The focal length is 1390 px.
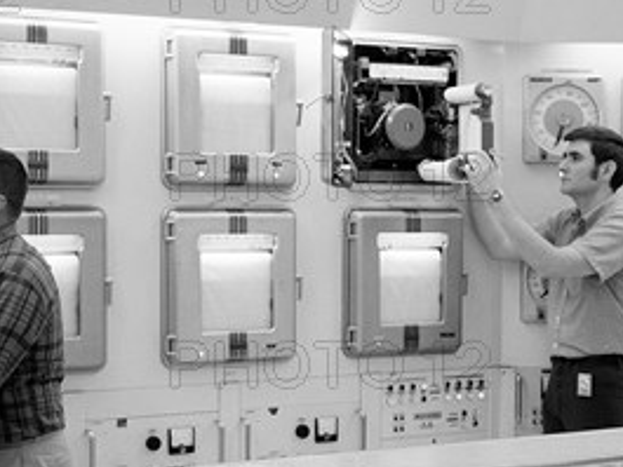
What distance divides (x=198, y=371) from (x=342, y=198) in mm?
733

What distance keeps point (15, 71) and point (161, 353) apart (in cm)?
95

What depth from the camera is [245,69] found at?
4415mm

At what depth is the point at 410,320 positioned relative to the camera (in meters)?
4.65

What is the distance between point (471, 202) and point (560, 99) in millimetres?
464

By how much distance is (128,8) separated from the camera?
13.8 ft

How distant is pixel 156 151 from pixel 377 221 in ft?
2.46

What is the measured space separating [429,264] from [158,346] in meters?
0.95

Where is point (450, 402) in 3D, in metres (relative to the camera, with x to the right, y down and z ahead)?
(0.48, 0.58, 4.75)

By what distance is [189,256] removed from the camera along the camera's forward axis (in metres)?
4.35

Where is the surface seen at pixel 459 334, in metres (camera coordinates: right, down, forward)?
(0.50, 0.34, 4.71)

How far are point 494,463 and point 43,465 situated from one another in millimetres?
1497

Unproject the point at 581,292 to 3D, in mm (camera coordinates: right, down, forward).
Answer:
(864, 187, 4415)

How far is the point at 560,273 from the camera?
4291mm

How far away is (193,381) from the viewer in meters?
4.42

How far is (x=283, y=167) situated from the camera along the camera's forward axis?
14.6ft

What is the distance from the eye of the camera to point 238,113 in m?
4.41

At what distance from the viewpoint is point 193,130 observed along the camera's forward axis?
14.2ft
